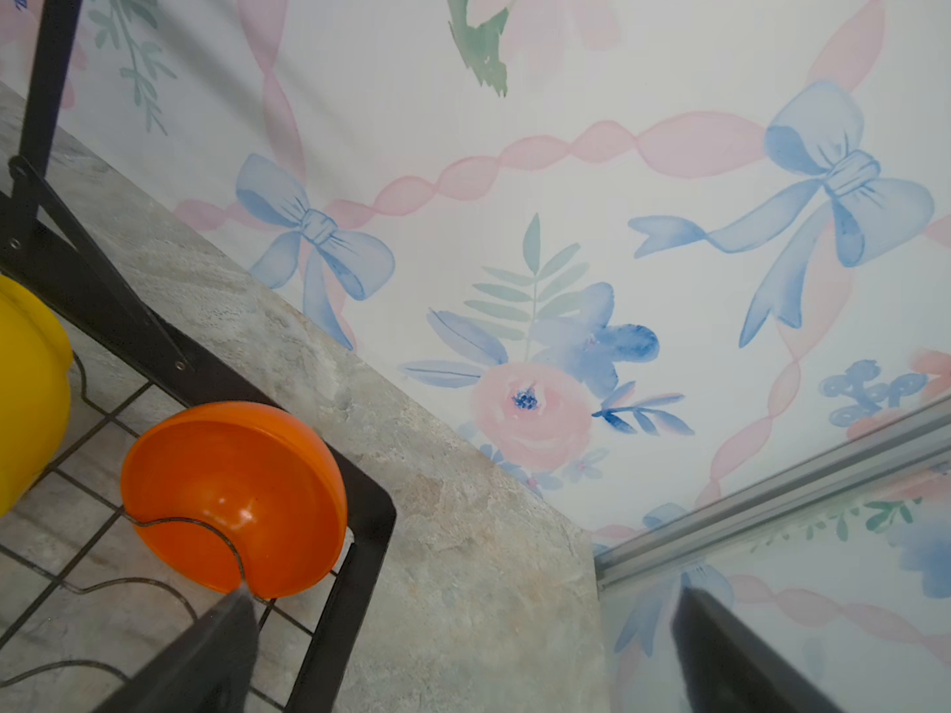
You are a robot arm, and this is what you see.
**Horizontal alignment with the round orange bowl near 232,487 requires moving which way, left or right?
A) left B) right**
A

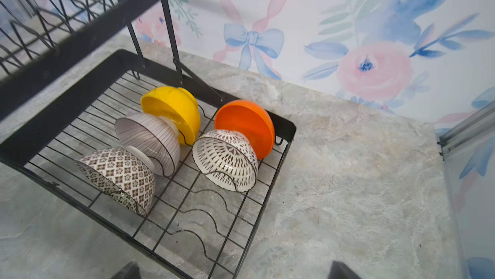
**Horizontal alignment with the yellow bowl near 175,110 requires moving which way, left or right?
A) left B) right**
A

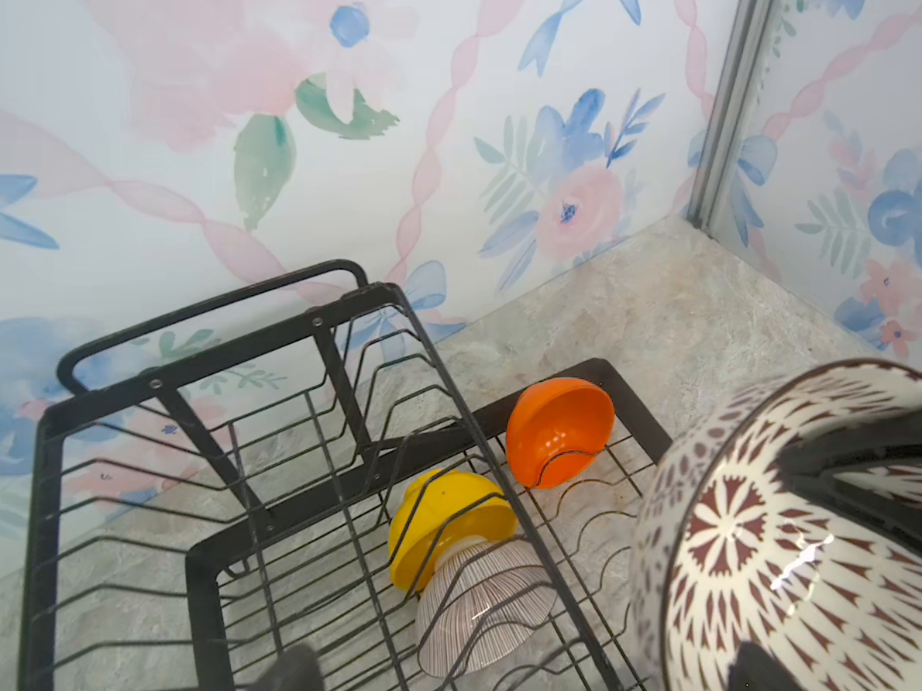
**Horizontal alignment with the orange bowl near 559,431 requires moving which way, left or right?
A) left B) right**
B

